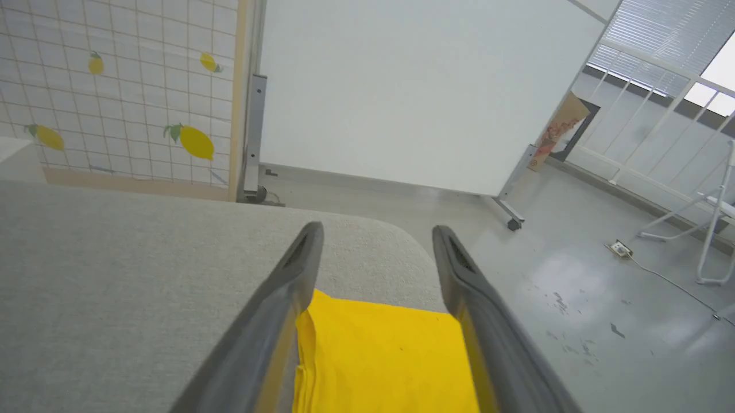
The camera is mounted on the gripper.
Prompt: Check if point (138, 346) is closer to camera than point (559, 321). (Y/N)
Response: Y

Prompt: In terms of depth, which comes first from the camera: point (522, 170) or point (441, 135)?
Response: Point (441, 135)

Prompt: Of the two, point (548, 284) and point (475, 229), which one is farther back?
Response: Point (475, 229)

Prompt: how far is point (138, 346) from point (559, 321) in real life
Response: 1066mm

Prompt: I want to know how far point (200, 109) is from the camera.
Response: 709mm

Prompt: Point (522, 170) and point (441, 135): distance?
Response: 487mm

